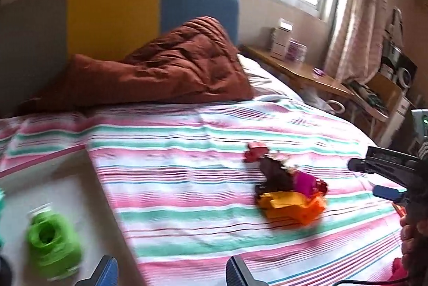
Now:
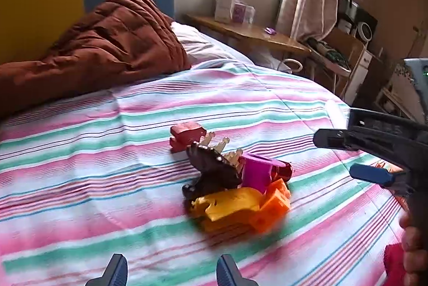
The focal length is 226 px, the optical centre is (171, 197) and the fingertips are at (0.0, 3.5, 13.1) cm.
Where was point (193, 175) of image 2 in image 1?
[259, 180]
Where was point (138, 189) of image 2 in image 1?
[221, 181]
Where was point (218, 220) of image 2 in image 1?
[278, 208]
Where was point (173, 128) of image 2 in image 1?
[249, 143]
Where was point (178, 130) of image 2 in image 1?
[251, 146]
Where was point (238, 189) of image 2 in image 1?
[292, 192]
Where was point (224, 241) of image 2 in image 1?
[279, 226]
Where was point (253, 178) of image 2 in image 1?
[302, 186]
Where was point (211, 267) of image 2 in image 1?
[271, 241]
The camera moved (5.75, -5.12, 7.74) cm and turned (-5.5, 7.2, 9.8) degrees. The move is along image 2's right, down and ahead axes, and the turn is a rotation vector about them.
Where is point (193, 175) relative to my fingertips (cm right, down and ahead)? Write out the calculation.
Match in image 1: (259, 180)
Lens distortion: too large to triangulate
Depth: about 24.9 cm
Right of the camera = (x - centre x) * depth / focal length = (193 - 171) * 24.9 / 226 = 2.4 cm
Down from the camera = (y - centre y) * depth / focal length = (175 - 197) * 24.9 / 226 = -2.4 cm
From the fingertips = (right, down, depth) - fingertips = (2.4, -2.4, 24.9) - (0.0, 3.5, 13.1) = (2.4, -5.9, 11.8) cm
If I closed now, would that point be between the fingertips? no
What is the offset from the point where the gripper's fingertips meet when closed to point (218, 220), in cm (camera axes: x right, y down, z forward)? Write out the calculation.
Match in image 1: (278, 208)
Lens distortion: large, but it mostly cancels out here
With the camera's turn undone = (278, 208) rotated by (5.5, -7.2, -9.8) degrees = (244, 171)
Parallax in y = 171 - 220 = -49 px
Pixels from centre = 171 - 197 = -26 px
Depth = (focal length * move down - pixels from centre * move ahead) / parallax = (226 * (-5.12) - (-26) * 7.74) / (-49) = (-1157.12 - (-201.24)) / (-49) = -955.88 / (-49) = 19.5 cm
Right of the camera = (x - centre x) * depth / focal length = (218 - 171) * 19.5 / 226 = 4.1 cm
Down from the camera = (y - centre y) * depth / focal length = (220 - 197) * 19.5 / 226 = 2.0 cm
From the fingertips = (right, down, depth) - fingertips = (4.1, 2.0, 19.5) - (0.0, 3.5, 13.1) = (4.1, -1.5, 6.4) cm
If I closed now, would that point be between the fingertips? no
